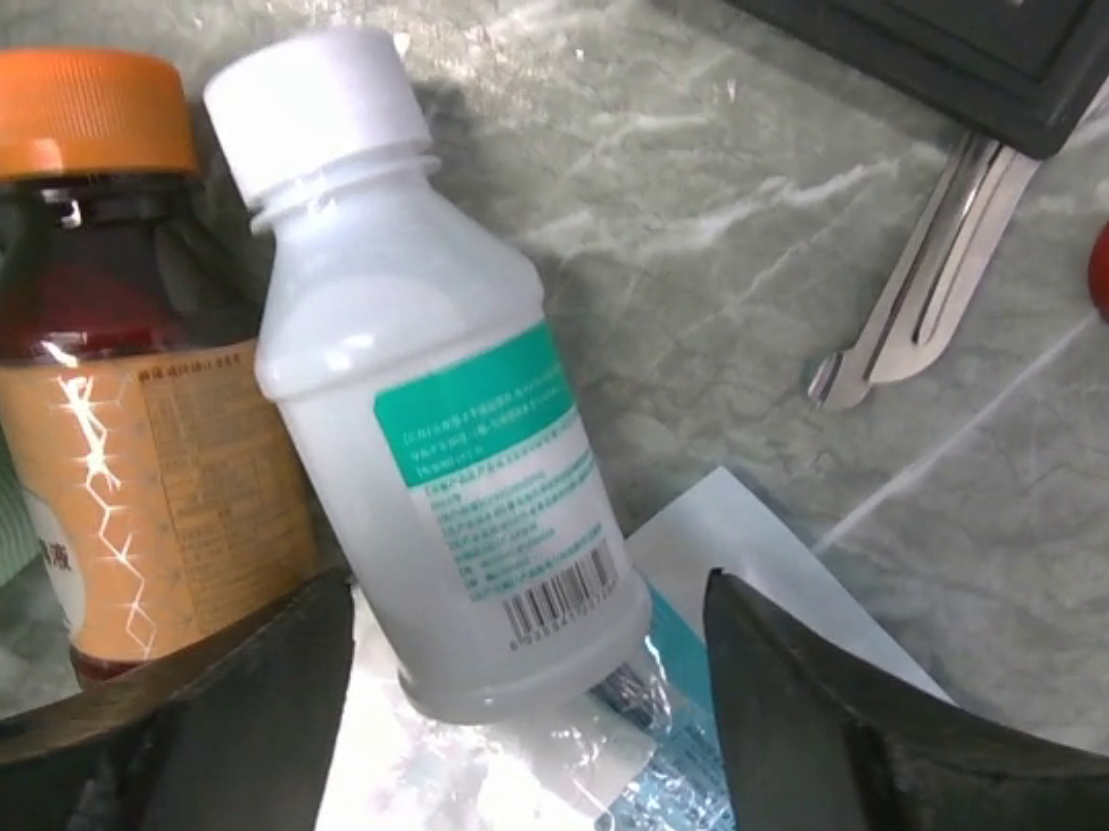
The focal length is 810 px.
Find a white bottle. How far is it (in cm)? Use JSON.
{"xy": [409, 370], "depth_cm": 10.7}
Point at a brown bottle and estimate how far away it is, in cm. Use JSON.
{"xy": [116, 330], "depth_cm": 11.3}
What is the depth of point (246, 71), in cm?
10.3
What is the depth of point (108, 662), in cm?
12.7
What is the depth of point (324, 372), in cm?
11.0
